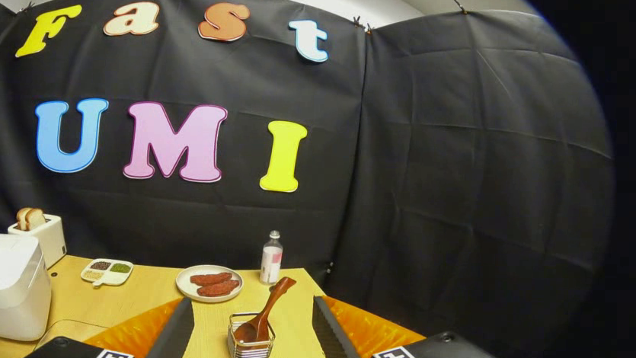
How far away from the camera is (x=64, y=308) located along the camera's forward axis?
251 mm

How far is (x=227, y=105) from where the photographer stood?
0.841 m

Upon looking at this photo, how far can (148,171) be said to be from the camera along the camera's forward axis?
0.692 meters

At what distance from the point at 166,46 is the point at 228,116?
428 mm

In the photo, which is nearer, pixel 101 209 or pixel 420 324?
pixel 101 209

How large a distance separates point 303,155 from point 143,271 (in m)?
0.815

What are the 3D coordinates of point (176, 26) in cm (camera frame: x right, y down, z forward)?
(-51.0, -74.0, 68.3)

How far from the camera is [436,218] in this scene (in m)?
0.838

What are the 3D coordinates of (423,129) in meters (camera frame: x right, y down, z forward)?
(0.454, -0.233, 0.931)

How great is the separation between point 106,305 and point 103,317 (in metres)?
0.059

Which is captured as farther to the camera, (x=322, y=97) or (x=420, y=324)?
(x=322, y=97)

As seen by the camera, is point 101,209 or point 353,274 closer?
point 101,209

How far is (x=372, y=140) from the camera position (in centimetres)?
114.7

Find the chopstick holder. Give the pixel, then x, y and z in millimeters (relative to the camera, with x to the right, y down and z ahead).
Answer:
(251, 352), at (-93, 353, 321)

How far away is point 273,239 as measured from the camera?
0.726 metres

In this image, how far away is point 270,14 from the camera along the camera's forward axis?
92.7cm

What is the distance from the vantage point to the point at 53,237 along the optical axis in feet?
1.304

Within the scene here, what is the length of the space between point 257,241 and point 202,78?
77.1 centimetres

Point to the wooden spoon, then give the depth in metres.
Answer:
(259, 323), 0.378 metres
